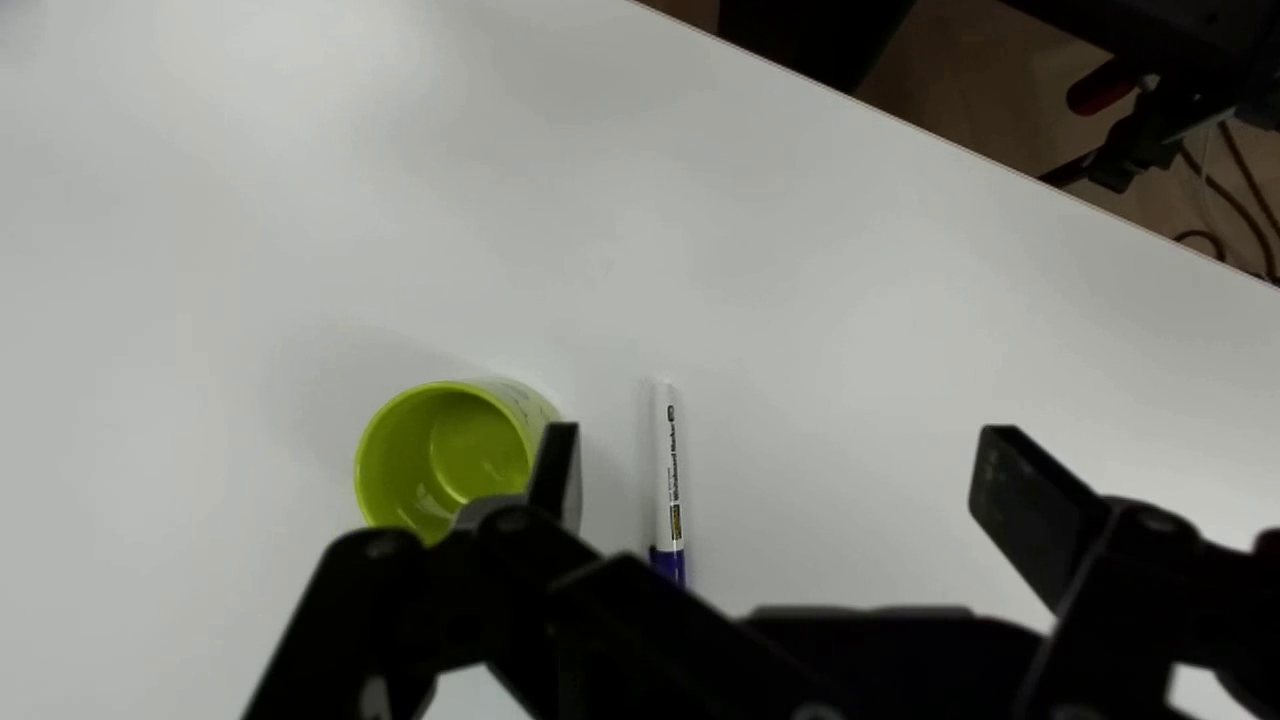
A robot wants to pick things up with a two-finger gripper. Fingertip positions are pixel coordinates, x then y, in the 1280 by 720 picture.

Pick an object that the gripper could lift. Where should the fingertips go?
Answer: [[637, 475], [694, 472]]

